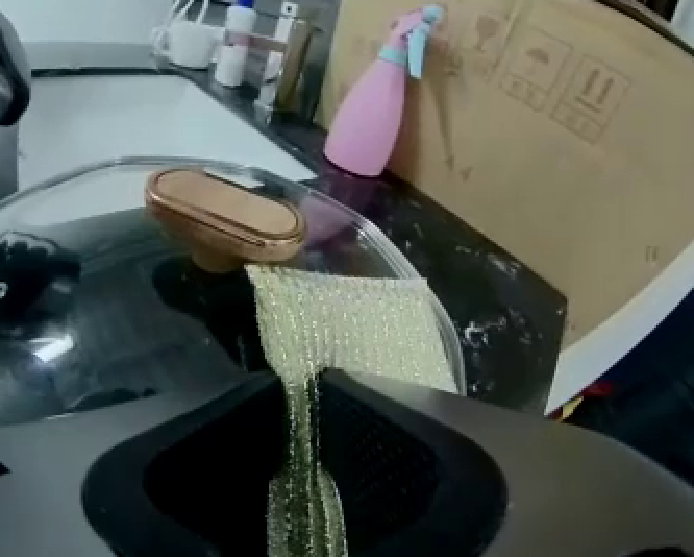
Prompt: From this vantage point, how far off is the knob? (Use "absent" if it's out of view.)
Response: 118 mm.

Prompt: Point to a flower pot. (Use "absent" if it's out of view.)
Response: absent

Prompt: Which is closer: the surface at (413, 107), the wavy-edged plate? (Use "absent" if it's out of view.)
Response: absent

